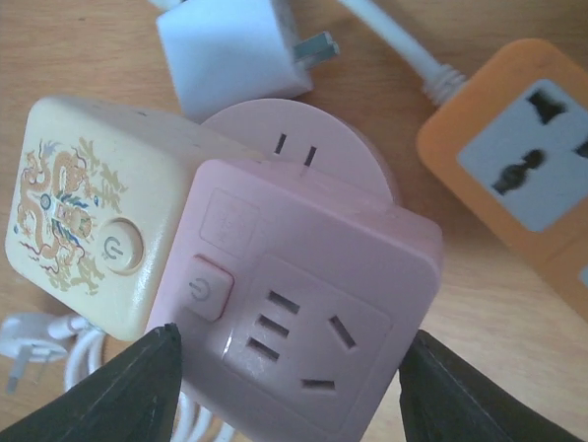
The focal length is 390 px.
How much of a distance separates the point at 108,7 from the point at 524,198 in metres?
0.215

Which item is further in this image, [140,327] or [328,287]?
[140,327]

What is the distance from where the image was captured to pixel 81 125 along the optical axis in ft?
0.320

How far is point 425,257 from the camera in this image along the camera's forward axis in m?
0.074

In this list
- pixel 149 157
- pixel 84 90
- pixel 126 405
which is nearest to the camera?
pixel 126 405

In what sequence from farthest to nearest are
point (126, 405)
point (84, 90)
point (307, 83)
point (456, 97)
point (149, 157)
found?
point (84, 90) > point (307, 83) > point (456, 97) > point (149, 157) > point (126, 405)

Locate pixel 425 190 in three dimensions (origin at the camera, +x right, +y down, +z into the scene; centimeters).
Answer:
(5.3, -1.2, 15.6)

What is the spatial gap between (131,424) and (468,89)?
0.125 m

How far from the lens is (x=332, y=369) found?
0.081m

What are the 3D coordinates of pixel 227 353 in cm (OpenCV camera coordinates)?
(-1.5, 3.0, 8.9)

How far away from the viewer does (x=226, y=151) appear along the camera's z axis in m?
0.114

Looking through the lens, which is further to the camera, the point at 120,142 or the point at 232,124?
the point at 232,124

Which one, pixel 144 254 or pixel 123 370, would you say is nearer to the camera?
pixel 123 370

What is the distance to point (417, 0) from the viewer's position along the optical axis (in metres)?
0.149

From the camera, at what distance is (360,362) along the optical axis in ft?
0.260

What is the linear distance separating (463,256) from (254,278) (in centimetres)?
10.2

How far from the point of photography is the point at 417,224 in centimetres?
10.3

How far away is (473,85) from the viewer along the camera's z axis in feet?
0.390

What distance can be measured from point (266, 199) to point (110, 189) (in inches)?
1.68

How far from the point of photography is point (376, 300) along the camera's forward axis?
7.7 centimetres

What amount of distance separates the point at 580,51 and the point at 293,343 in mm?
140

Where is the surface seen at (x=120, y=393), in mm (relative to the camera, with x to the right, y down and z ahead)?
(-28, 28, 63)

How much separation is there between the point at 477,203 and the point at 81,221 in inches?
4.55
